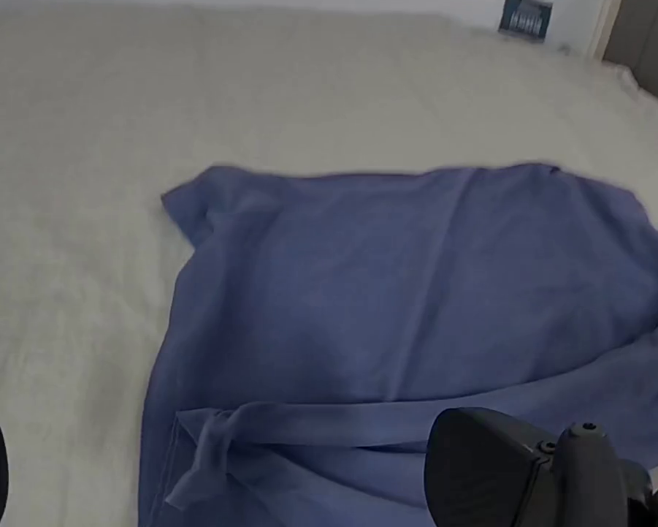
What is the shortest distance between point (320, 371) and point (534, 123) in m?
0.540

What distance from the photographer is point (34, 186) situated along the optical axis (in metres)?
0.320

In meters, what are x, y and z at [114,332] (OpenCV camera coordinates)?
(-0.145, 0.051, 0.258)

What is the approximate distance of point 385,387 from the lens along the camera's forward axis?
0.281 m

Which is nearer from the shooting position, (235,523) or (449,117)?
(235,523)

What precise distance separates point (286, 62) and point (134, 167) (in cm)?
33.0

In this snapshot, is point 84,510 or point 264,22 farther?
point 264,22

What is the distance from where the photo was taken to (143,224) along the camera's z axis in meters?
0.321

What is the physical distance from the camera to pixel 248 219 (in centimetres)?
32.8

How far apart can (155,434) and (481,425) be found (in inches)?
8.08

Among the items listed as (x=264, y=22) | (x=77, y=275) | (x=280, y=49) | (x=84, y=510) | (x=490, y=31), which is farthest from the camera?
(x=490, y=31)

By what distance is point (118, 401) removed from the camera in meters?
0.230

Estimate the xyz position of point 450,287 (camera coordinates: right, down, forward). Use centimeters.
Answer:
(10.4, 2.2, 35.1)

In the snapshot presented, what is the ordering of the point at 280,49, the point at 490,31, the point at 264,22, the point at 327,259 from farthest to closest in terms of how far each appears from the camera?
the point at 490,31 > the point at 264,22 > the point at 280,49 > the point at 327,259

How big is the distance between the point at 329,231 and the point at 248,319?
114 millimetres

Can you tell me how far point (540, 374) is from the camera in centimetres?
31.2

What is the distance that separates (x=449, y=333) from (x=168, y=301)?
0.216 meters

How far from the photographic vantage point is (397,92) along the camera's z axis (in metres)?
0.568

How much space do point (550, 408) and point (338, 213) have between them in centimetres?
24.6

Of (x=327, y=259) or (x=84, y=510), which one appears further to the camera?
(x=327, y=259)

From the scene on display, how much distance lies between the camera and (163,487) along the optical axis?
8.09 inches

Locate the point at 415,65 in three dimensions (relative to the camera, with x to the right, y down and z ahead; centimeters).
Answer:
(16.4, -32.9, 65.6)

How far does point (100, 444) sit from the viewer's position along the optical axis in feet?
0.691
